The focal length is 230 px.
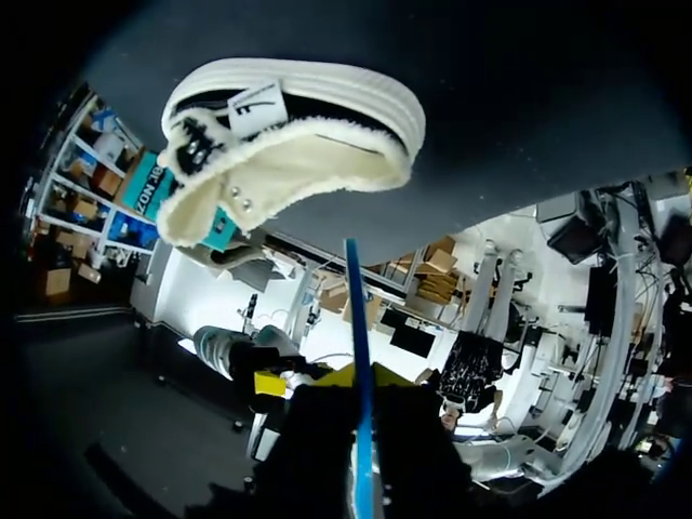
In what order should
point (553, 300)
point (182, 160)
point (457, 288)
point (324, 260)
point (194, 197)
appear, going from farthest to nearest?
point (457, 288) > point (553, 300) > point (324, 260) > point (194, 197) > point (182, 160)

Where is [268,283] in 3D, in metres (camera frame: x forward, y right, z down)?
(3.237, -1.394, 0.114)

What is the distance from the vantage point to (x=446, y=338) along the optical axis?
3.15m

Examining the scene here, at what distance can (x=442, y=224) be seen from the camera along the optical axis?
0.26 metres

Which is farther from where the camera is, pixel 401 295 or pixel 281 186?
pixel 401 295

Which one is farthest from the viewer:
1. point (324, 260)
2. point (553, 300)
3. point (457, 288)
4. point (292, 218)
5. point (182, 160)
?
point (457, 288)

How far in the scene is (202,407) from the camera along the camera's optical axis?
8.606 feet

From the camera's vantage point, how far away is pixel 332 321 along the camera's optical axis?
316.0 cm

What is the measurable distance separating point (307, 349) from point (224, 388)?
5.264 feet

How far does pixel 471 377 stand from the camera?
146.1 cm

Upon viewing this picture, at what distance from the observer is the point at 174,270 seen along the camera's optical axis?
297.4 cm

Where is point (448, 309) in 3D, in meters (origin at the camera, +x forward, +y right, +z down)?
(3.288, 1.341, 0.515)

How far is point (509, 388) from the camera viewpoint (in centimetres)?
338.5

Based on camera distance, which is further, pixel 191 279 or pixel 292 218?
pixel 191 279

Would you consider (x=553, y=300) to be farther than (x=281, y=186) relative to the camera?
Yes

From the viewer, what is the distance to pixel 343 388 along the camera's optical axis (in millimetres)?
69

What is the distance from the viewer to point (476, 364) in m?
1.48

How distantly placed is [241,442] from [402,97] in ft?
13.64

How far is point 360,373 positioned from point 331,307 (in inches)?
71.75

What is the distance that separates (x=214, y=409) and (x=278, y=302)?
7.343 feet

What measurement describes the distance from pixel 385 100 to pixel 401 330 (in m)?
3.19

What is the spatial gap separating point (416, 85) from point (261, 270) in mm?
3282

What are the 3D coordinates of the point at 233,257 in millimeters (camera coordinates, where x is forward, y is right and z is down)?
(1914, -1218, -176)
